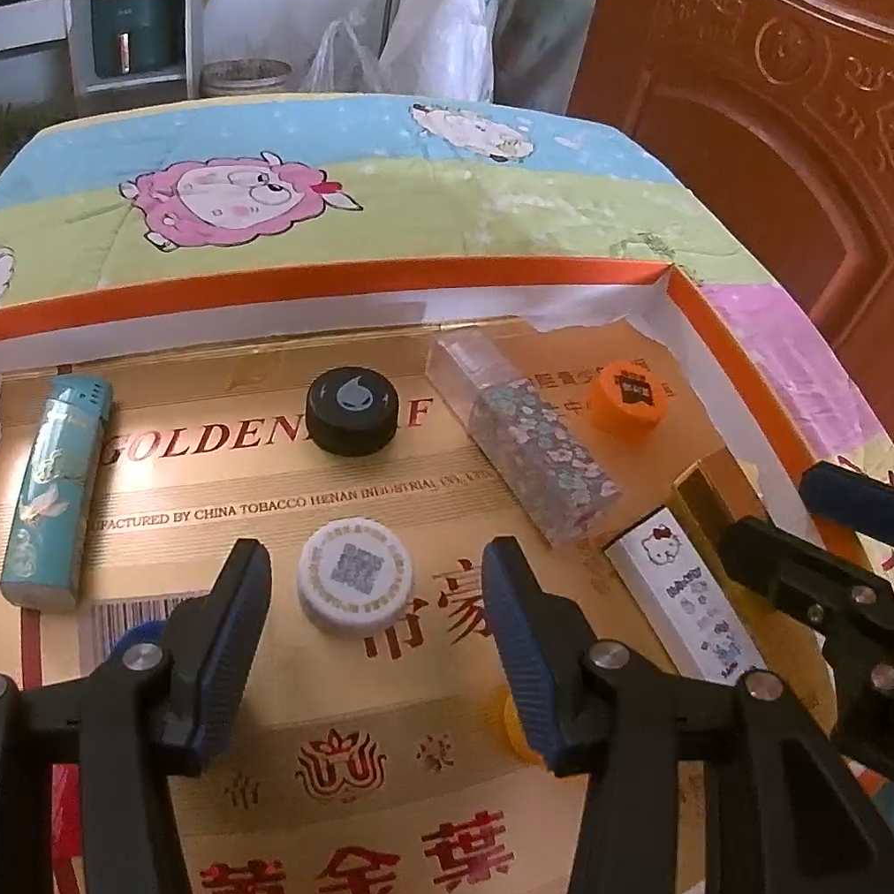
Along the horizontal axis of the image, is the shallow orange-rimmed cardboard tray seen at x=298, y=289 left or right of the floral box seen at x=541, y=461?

left

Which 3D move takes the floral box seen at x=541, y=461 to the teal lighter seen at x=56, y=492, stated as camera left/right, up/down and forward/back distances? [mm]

137 mm to the left, 9 mm down, 16 mm back

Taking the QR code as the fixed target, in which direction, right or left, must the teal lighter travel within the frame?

right

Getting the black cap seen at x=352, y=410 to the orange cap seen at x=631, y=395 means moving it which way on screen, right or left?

right

